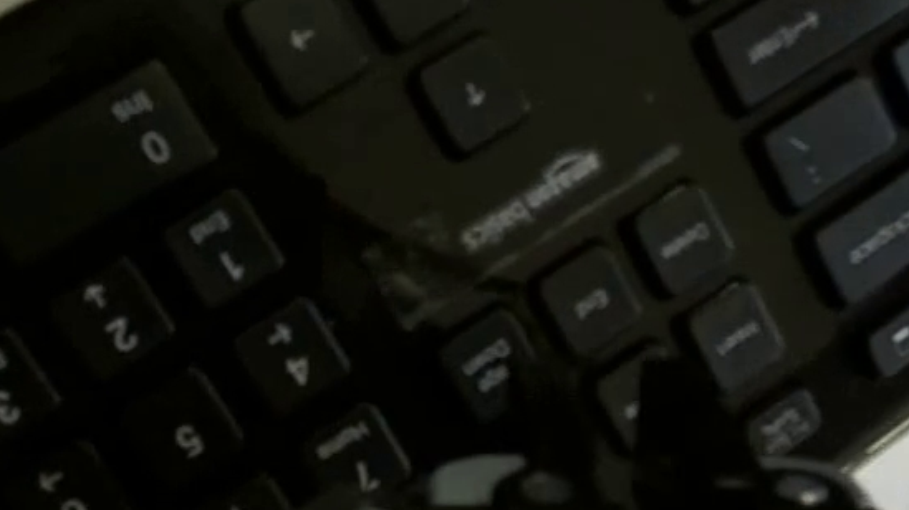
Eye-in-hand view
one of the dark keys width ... 1.5 centimeters
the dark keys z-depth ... 19.4 centimeters
